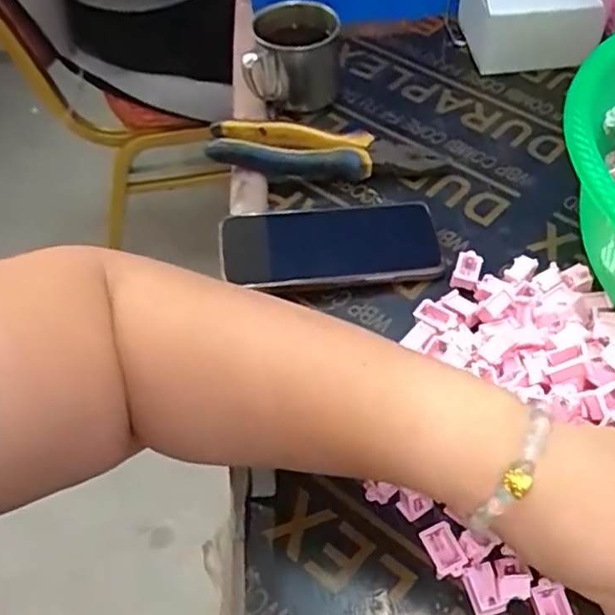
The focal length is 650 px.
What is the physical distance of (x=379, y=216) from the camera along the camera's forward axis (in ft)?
1.71

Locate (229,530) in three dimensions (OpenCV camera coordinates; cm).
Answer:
(-4.6, 13.5, 38.3)

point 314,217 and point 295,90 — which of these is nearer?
point 314,217

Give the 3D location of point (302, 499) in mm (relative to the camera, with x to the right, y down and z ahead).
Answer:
(-2, 117, 384)

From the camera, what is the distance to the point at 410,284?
48.1 cm

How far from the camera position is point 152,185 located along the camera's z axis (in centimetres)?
126.0

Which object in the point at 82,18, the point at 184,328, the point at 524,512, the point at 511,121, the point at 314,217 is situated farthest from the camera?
the point at 82,18

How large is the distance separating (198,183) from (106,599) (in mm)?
723

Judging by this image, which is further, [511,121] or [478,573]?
[511,121]

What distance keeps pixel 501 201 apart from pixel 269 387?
0.32 m

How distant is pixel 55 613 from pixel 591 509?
976 mm

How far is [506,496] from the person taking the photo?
255 mm

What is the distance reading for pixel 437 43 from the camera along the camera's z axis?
2.236 feet

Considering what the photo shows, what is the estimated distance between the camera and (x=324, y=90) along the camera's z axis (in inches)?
24.88

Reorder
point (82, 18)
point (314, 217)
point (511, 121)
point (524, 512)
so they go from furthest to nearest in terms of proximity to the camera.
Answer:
point (82, 18), point (511, 121), point (314, 217), point (524, 512)

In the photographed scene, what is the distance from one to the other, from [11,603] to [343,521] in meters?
0.82

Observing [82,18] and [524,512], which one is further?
[82,18]

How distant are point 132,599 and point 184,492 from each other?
7.32 inches

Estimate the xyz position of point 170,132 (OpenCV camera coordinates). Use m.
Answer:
(-0.218, -0.282, 1.149)

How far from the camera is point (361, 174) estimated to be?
550 millimetres

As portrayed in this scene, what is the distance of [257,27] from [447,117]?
0.18 meters

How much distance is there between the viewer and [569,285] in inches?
17.45

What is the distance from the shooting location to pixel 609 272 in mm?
416
